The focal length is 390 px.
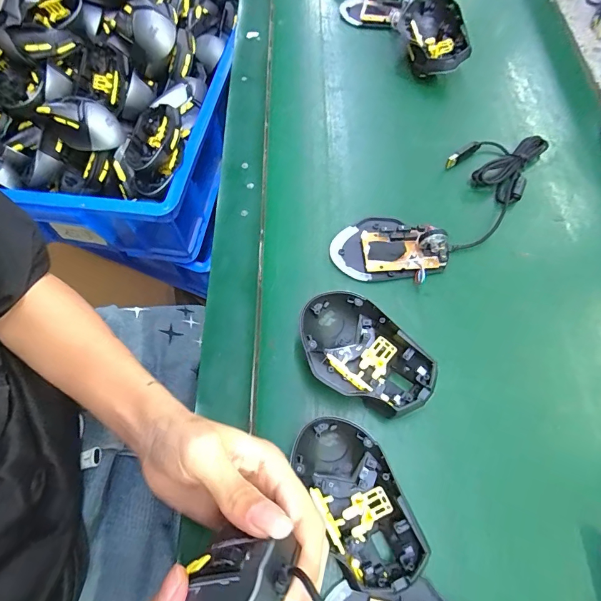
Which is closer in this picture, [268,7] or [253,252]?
[253,252]

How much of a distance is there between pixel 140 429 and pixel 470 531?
10.11 inches

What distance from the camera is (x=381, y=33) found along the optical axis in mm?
552

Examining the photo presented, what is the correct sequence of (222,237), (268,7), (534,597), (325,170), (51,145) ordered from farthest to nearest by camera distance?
1. (268,7)
2. (51,145)
3. (325,170)
4. (222,237)
5. (534,597)

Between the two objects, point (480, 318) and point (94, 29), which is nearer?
point (480, 318)

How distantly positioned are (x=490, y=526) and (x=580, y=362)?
163mm

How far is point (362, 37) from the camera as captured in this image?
0.56 metres

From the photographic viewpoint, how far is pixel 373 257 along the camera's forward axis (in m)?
0.38

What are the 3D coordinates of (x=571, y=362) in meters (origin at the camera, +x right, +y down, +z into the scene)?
(0.236, 0.054, 0.350)

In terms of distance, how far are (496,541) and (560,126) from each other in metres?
0.45

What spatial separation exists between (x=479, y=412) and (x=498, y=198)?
9.08 inches

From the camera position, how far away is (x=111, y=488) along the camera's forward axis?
37.1 centimetres

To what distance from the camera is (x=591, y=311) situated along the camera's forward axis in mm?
372

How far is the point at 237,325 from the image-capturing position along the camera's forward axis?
360 millimetres

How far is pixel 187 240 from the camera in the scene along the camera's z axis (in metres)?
0.58

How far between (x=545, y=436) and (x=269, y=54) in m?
0.56

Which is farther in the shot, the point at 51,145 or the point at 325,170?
the point at 51,145

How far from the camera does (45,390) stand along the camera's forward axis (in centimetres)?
32.7

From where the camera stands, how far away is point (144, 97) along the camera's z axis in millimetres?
566

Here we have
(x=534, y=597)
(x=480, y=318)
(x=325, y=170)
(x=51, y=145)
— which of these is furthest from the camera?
(x=51, y=145)

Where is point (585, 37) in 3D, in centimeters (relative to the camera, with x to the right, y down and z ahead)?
(37.4, -34.6, 54.8)

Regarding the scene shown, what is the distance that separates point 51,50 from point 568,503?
818mm

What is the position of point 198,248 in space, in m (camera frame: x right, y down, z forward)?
(-0.173, -0.086, 0.641)
